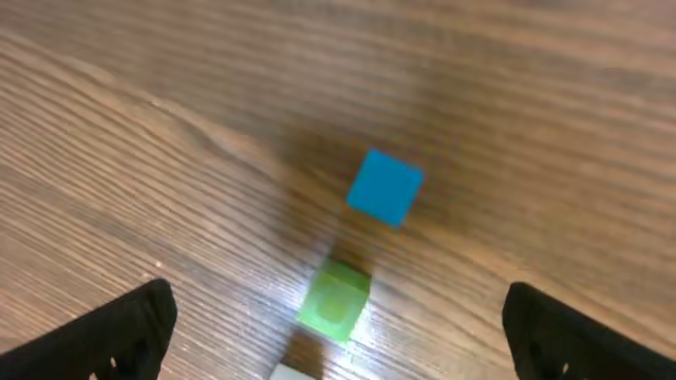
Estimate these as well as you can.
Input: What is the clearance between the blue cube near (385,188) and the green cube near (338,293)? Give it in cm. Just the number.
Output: 3.0
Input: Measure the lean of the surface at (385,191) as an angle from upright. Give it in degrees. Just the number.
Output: 86
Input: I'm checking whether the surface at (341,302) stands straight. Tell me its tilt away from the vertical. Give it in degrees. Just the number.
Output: 87
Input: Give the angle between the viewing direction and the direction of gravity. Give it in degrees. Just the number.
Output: 6
